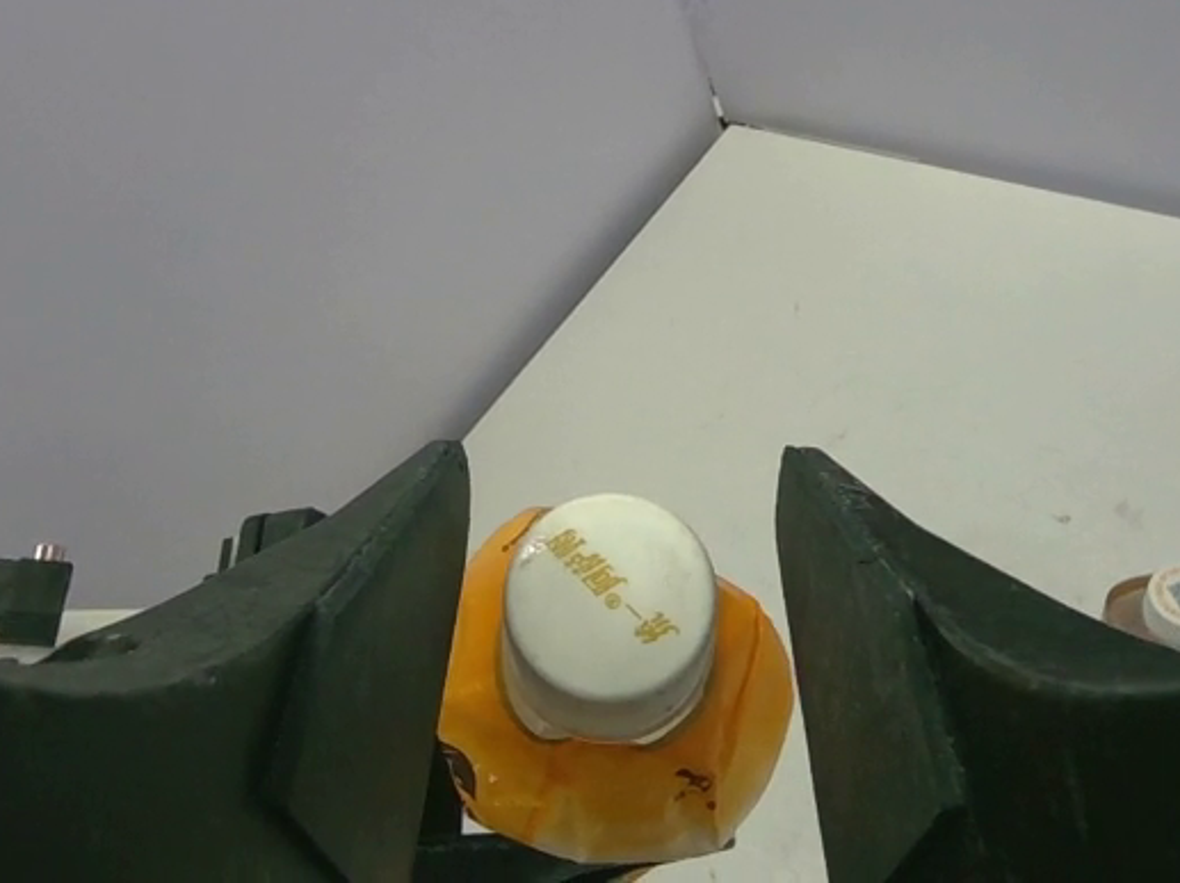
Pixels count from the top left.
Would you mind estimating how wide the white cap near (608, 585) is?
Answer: Approximately 1.1 in
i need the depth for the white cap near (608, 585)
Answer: Approximately 5.3 in
